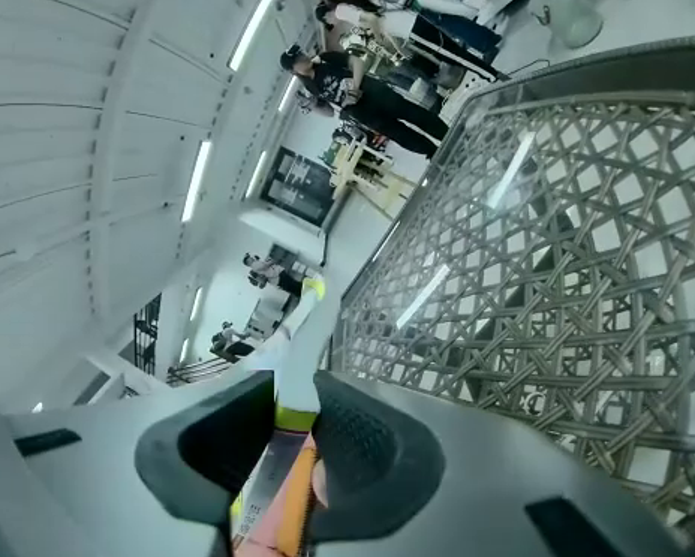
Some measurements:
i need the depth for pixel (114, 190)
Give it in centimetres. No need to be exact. ~150 centimetres
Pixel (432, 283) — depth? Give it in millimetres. ~354 millimetres
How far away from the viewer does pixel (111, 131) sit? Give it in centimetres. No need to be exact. ~100 centimetres
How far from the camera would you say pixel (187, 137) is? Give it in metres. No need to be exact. ~2.26 metres
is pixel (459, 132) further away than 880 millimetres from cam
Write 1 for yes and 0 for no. 0
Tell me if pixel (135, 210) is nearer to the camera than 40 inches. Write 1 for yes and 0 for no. 0
